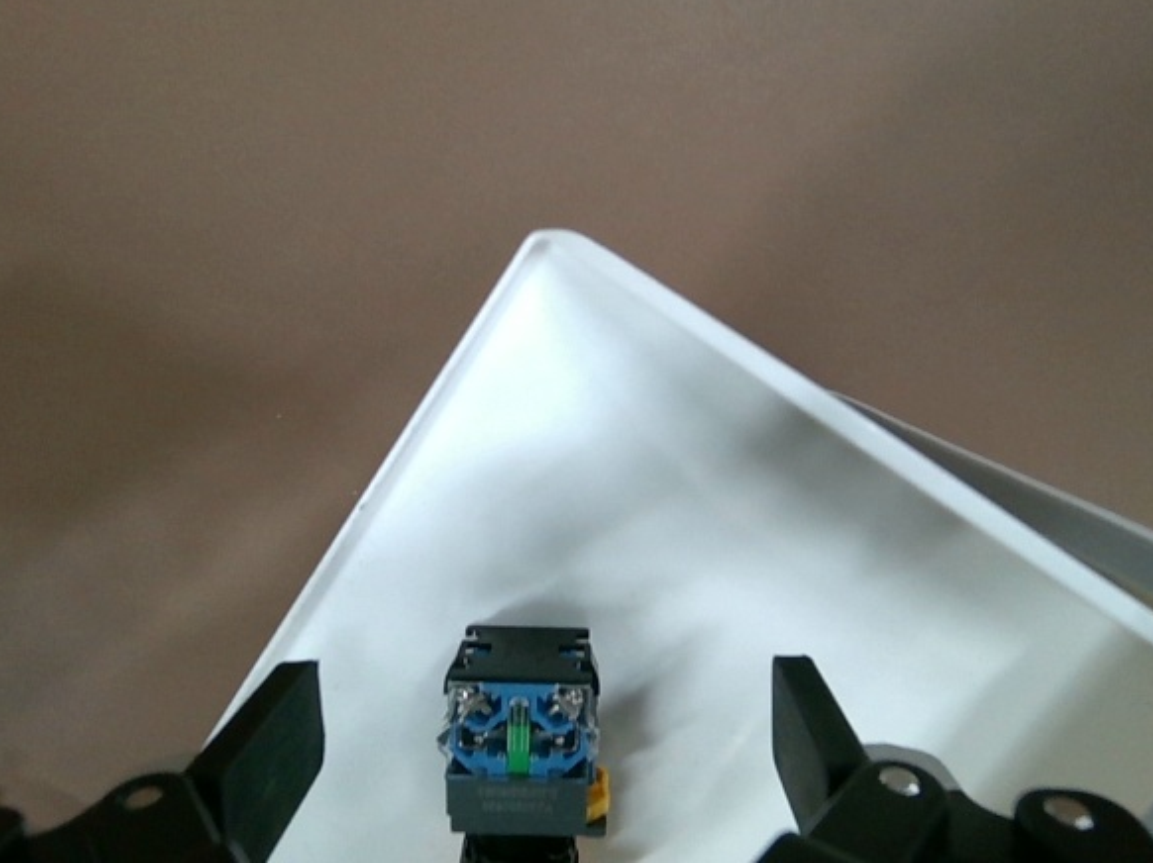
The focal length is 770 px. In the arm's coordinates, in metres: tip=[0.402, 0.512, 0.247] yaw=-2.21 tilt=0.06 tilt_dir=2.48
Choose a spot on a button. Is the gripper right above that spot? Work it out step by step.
Button: at (524, 725)
Going straight down, the gripper lands at: (553, 600)
Error right in the image ~ -0.005 m
Error up in the image ~ -0.018 m
Image right, in the arm's axes = (cos(yaw), sin(yaw)) = (cos(-2.21), sin(-2.21)) = (-0.597, -0.803)
Image up, in the arm's axes = (-sin(yaw), cos(yaw)) = (0.803, -0.597)
Move = error right * image right + error up * image up = -0.005 * (-0.597, -0.803) + (-0.018) * (0.803, -0.597) = (-0.011, 0.015) m
Target = tip + move = (0.402, 0.512) + (-0.011, 0.015) = (0.391, 0.527) m
Length of the move = sqrt((-0.011)**2 + 0.015**2) = 0.019 m
Lined up (within 0.02 m)? 0.019 < 0.02, so yes
